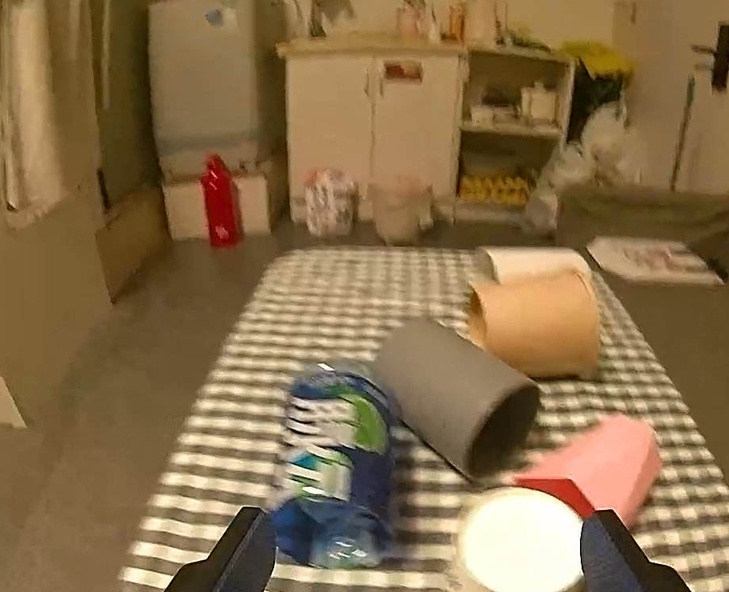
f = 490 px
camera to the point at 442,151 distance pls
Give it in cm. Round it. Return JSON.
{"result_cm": 201}
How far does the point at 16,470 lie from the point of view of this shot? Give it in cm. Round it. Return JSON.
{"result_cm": 93}
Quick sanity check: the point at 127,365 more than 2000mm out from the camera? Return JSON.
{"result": false}
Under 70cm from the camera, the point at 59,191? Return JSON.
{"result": false}
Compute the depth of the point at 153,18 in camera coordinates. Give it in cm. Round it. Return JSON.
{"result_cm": 164}
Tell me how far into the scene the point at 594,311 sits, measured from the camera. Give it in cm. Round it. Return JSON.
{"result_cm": 34}
